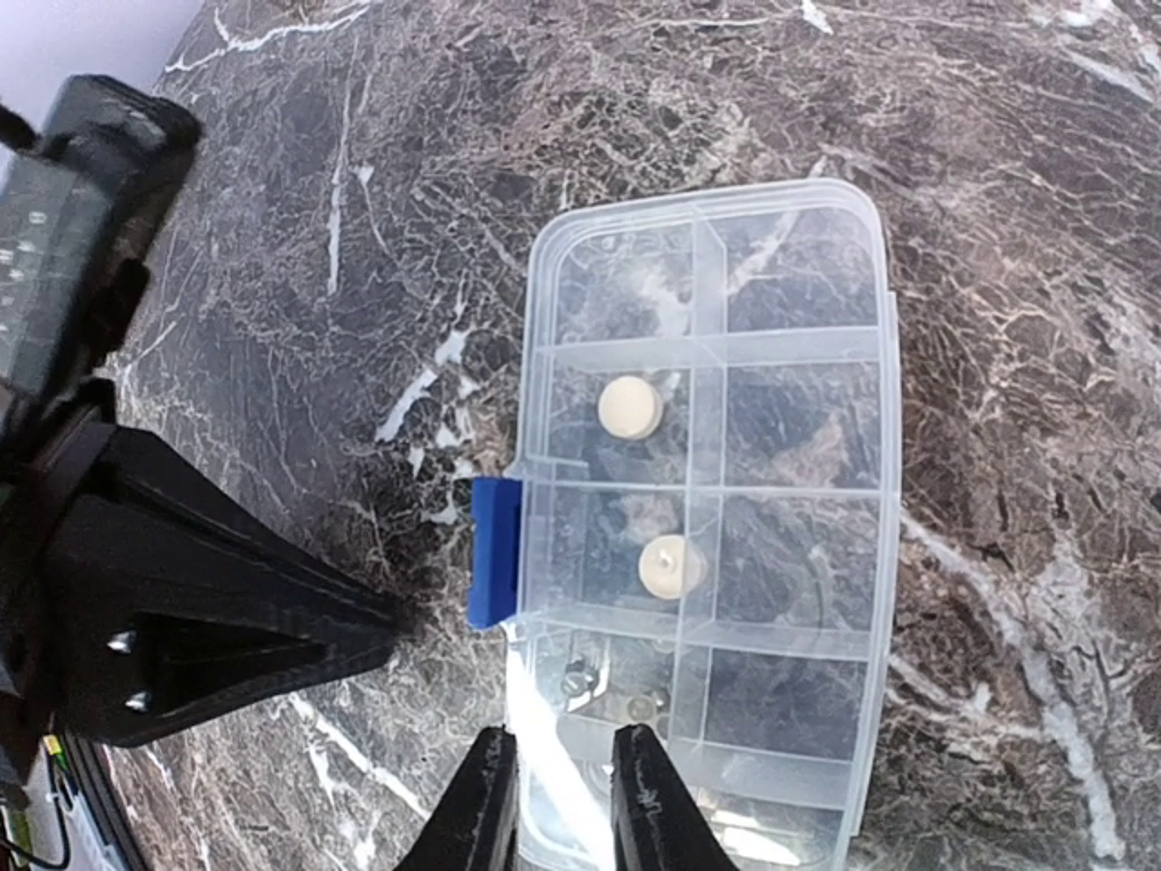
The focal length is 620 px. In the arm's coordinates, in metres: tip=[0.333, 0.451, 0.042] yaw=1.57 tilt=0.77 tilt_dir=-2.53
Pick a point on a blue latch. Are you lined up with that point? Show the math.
Blue latch: at (497, 498)
Spot straight below the gripper: (632, 711)
Error right in the image ≈ -0.015 m
Error up in the image ≈ 0.043 m
Image right, in the arm's axes = (cos(yaw), sin(yaw)) = (cos(1.57), sin(1.57)) = (0.001, 1.000)
Image up, in the arm's axes = (-sin(yaw), cos(yaw)) = (-1.000, 0.001)
Move = error right * image right + error up * image up = -0.015 * (0.001, 1.000) + 0.043 * (-1.000, 0.001) = (-0.043, -0.015) m
New position = tip + move = (0.333, 0.451) + (-0.043, -0.015) = (0.290, 0.436) m
Length of the move = sqrt((-0.043)^2 + (-0.015)^2) = 0.046 m
Lined up (within 0.02 m)? 0.046 >= 0.02, so no
